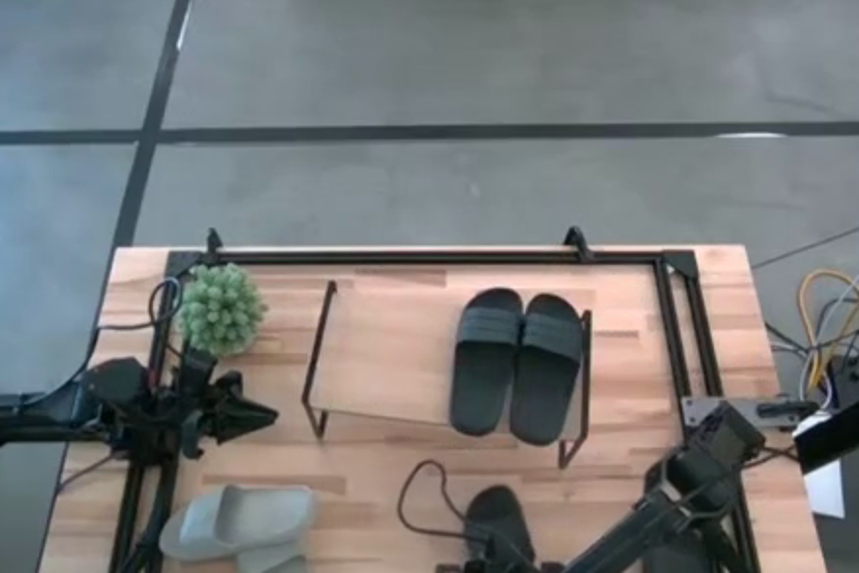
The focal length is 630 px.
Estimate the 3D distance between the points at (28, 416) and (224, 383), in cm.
25.8
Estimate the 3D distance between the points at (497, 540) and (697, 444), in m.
0.272
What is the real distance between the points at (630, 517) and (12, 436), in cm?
86.4
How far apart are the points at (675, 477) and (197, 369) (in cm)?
60.4
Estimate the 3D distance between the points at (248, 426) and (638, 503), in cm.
50.3
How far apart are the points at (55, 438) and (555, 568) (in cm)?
74.9
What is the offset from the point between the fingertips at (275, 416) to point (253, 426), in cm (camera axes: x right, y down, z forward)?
-2.6, 1.2, -1.5
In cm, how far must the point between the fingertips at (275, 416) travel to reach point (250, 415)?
3.7
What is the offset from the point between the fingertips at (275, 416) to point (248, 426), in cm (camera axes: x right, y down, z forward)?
-3.4, 1.1, -1.7
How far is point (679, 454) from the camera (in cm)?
70.7
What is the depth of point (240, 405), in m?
0.874
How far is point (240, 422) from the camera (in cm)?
84.6
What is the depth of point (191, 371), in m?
0.824
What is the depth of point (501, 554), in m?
0.801
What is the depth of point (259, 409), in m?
0.871
